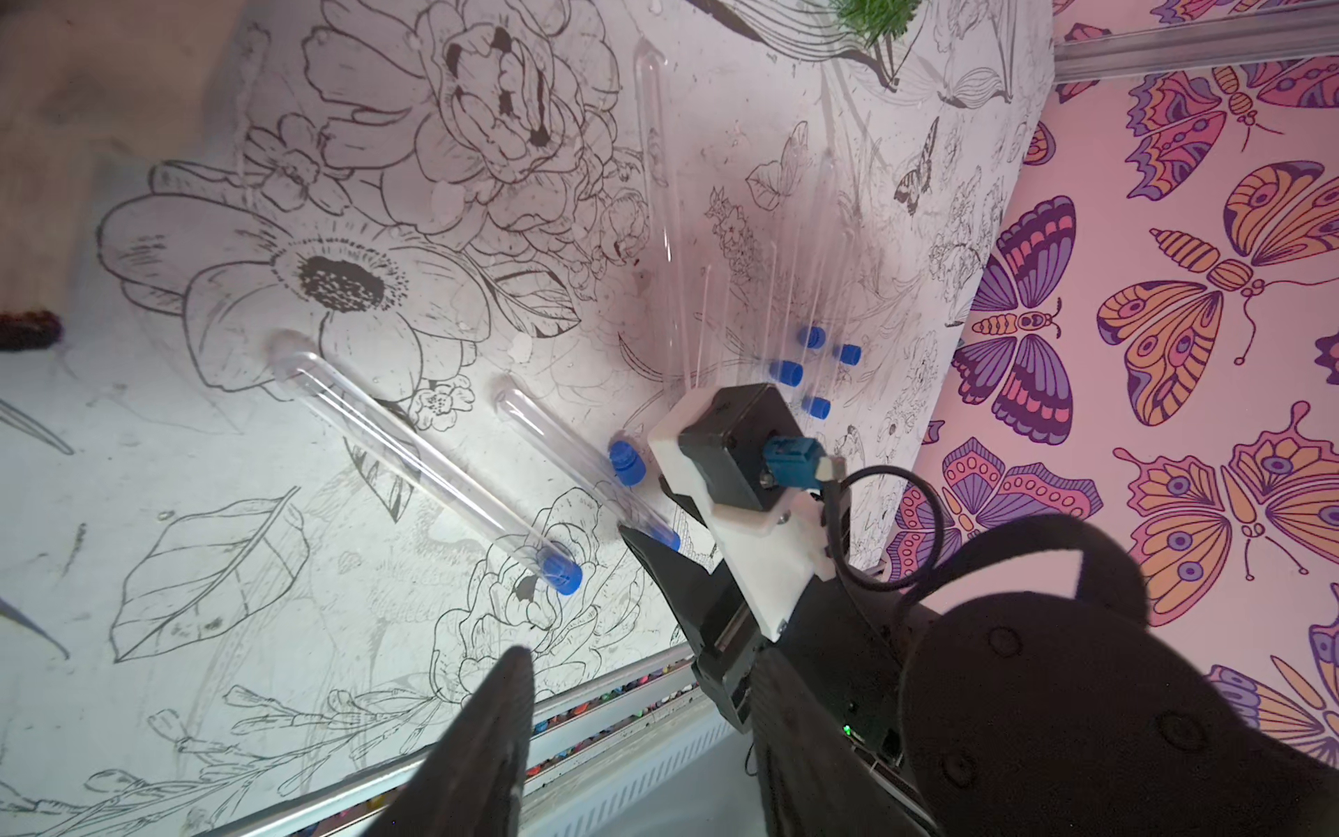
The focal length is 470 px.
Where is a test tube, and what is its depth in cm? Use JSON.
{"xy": [332, 396], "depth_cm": 15.3}
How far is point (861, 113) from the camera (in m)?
0.33
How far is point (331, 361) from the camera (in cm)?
15.0
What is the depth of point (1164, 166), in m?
0.59
